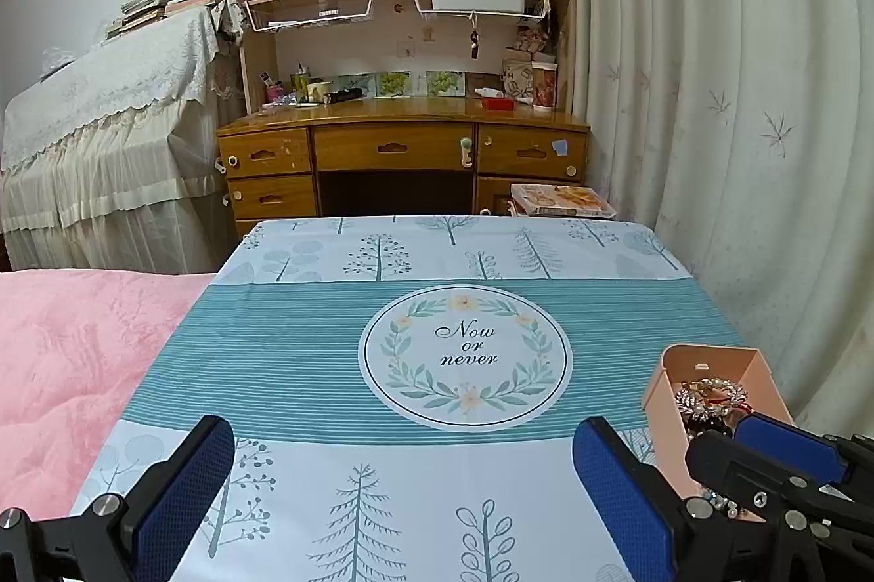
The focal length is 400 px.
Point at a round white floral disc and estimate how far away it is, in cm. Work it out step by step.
Pixel: (454, 357)
Opposite edges: (358, 353), (572, 363)
Apparent span = √((572 - 358)² + (363 - 353)²) = 214 px
Physical span ≈ 20.3 cm
Distance = focal length · physical span / apparent span = 400 · 20.3 / 214 = 37.9 cm
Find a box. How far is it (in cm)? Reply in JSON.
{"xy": [683, 363], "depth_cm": 29.9}
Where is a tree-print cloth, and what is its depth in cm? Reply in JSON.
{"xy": [377, 558], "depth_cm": 22.0}
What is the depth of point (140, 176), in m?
1.159
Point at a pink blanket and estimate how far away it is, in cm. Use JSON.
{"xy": [56, 348], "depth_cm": 57.7}
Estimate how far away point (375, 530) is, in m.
0.237
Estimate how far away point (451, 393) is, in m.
0.333
